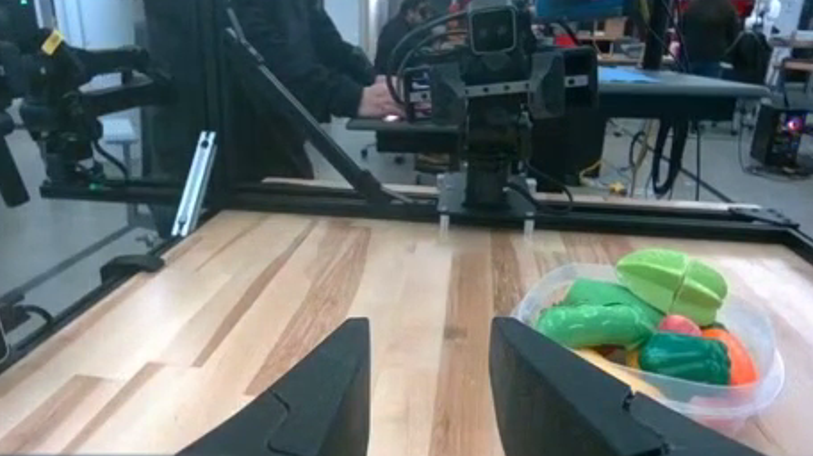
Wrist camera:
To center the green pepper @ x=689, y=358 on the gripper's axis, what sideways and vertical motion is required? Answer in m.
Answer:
right 0.186 metres, down 0.142 metres
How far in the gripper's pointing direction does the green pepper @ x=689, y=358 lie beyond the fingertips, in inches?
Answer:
8.7 inches
